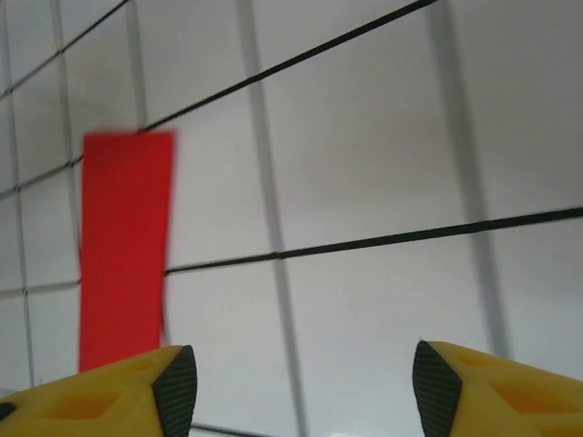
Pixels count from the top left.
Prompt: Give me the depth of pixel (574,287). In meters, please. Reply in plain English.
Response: About 0.135 m.

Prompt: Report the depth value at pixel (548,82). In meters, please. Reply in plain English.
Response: Approximately 0.140 m.

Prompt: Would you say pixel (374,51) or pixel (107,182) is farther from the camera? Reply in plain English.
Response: Pixel (107,182), I'd say.

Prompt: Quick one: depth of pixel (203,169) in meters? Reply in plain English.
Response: About 0.236 m from the camera.

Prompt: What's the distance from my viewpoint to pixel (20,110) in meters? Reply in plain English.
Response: The depth is 0.369 m.

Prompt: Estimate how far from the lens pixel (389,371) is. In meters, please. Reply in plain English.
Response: Looks like 0.172 m.

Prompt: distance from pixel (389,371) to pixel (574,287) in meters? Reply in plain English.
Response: It's about 0.082 m.

